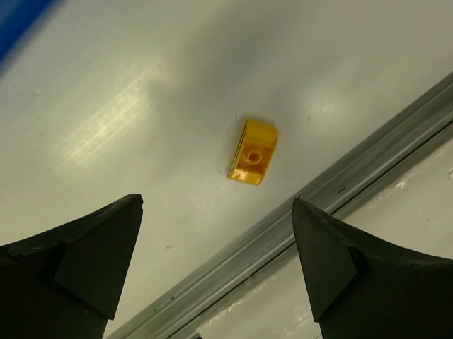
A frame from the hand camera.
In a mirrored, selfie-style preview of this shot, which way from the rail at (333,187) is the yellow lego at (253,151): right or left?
right

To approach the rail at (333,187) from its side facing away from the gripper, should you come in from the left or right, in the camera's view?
right

